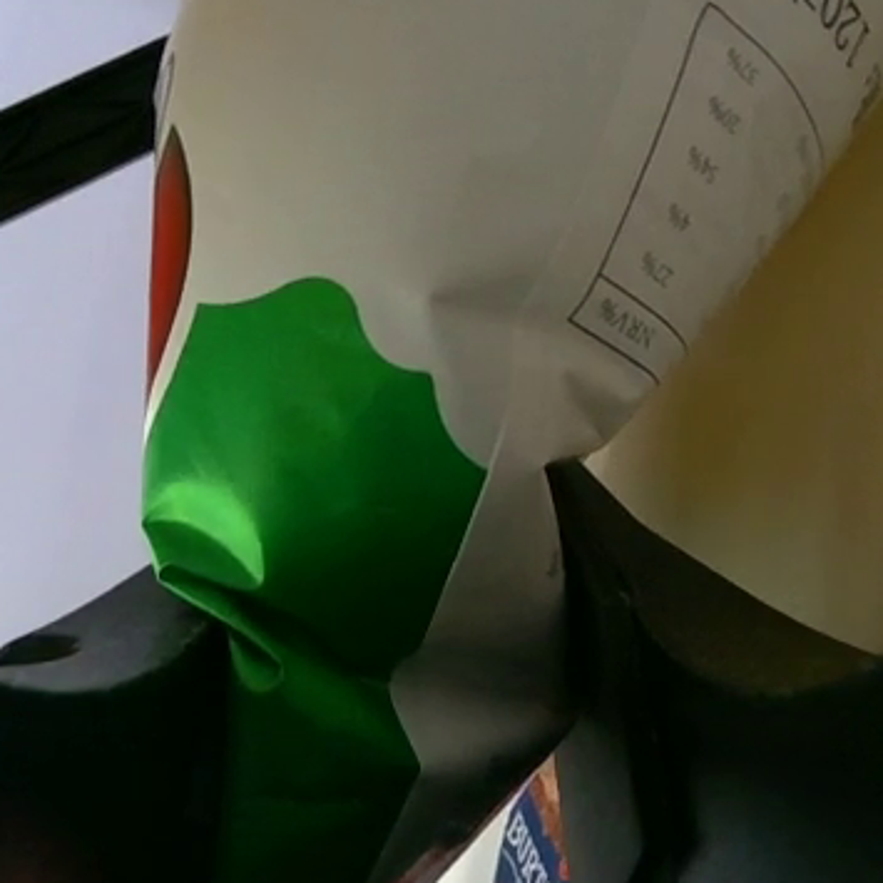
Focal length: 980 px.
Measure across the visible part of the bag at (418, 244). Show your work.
Actual span: about 6.0 cm
Edges: (159, 145), (687, 347)
Span in pixels = sqrt((687 - 159)^2 + (347 - 145)^2) = 565 px
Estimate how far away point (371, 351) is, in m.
0.090
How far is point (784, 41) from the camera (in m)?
0.104
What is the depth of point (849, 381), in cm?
14.5
